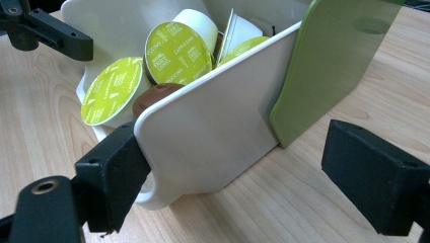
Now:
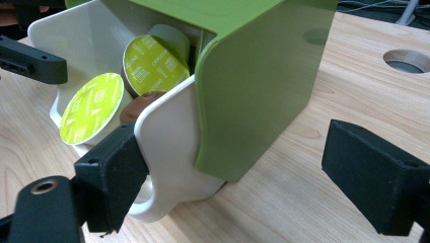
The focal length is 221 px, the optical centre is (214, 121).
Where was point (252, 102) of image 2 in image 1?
[324, 65]
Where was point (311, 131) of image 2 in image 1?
[359, 111]
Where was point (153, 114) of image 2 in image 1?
moved
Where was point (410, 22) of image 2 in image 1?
out of view
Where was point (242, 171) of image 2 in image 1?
[293, 137]
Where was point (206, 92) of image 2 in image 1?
[304, 39]
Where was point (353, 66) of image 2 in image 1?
[406, 56]
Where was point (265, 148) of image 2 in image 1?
[314, 120]
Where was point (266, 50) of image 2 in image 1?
[352, 12]
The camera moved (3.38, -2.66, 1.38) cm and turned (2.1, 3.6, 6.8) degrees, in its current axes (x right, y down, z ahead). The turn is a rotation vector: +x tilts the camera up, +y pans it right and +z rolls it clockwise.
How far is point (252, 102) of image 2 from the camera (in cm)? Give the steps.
Same point in image 1: (324, 65)
Lens distortion: small
Without the rotation = (324, 65) rotated by (-2.1, -3.6, -6.8) degrees = (300, 64)
Disparity in x = 300 − 252 = 48 px
Pixels from centre = 300 − 214 = 86 px
Depth = (focal length × move right − pixels from centre × move ahead) / disparity = (221 × 3.38 − 86 × 1.38) / 48 = (746.98 − 118.68) / 48 = 628.3 / 48 = 13.1 cm
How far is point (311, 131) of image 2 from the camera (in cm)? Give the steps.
Same point in image 1: (359, 111)
Lens distortion: small
Without the rotation = (359, 111) rotated by (-2.1, -3.6, -6.8) degrees = (338, 104)
Disparity in x = 338 − 311 = 27 px
Pixels from centre = 338 − 214 = 124 px
Depth = (focal length × move right − pixels from centre × move ahead) / disparity = (221 × 3.38 − 124 × 1.38) / 27 = (746.98 − 171.12) / 27 = 575.86 / 27 = 21.3 cm
